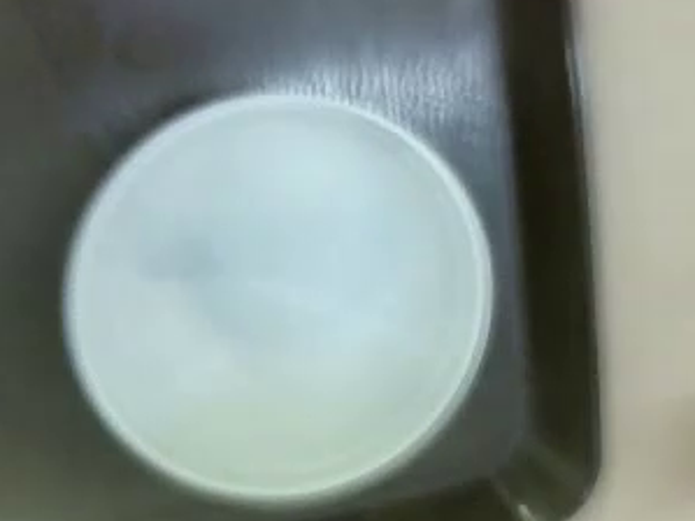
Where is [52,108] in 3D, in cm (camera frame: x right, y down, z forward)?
(-9.3, -4.8, 25.2)

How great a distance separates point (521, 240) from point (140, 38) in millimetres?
151

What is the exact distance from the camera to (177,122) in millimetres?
261

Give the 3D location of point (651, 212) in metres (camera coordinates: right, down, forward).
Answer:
(0.124, -0.020, 0.328)

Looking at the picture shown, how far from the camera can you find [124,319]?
0.898 feet

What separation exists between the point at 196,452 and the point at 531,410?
0.428 ft

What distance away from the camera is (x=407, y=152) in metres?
0.280

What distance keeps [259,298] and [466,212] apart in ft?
0.252

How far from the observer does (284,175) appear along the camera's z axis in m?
0.273

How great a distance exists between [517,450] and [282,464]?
0.097 metres

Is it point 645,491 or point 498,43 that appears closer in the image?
point 498,43

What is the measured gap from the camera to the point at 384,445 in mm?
306

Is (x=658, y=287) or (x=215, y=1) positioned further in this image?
(x=658, y=287)

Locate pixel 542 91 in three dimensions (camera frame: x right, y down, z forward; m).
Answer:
(0.070, -0.061, 0.293)

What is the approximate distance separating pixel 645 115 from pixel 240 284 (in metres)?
0.169

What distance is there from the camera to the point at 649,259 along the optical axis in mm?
334

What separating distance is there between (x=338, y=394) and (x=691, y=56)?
0.631ft

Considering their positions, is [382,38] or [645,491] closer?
[382,38]

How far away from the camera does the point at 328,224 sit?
11.02 inches

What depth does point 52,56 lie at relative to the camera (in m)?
0.248

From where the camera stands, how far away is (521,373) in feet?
1.055
